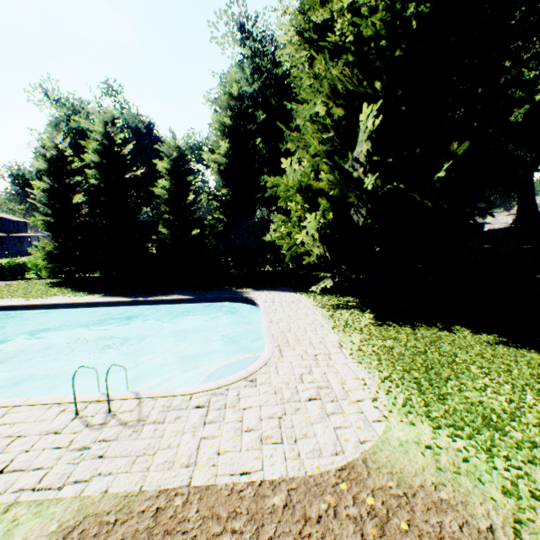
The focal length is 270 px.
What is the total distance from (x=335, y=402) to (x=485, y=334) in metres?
7.00

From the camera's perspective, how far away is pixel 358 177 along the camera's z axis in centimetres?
1203

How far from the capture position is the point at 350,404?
19.3ft

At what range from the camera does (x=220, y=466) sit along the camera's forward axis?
4.41 metres

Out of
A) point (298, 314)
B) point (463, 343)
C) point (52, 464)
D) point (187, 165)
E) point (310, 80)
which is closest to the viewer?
point (52, 464)

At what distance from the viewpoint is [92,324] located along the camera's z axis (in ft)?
52.3

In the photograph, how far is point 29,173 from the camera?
36.5 meters

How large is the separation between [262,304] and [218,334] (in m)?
3.61

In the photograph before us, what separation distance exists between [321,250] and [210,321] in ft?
26.3

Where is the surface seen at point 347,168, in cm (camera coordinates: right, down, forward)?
(364, -479, 1272)

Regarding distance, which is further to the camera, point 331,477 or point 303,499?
point 331,477

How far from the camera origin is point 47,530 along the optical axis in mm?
3525

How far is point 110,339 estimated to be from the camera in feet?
53.0

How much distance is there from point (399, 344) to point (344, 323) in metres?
2.44

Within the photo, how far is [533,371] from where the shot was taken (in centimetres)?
692

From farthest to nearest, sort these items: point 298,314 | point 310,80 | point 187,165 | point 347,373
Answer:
point 187,165 > point 310,80 > point 298,314 > point 347,373

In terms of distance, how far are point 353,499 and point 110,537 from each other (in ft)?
10.6

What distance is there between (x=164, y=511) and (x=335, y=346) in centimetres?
635

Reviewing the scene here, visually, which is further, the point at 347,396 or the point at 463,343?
the point at 463,343

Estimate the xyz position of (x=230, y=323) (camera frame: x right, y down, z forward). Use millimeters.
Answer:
(-2391, 3265, 16453)

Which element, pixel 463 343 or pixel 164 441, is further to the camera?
pixel 463 343

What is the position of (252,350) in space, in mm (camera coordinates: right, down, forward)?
(-847, 3947, 13227)

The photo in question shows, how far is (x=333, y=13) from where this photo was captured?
1277 centimetres
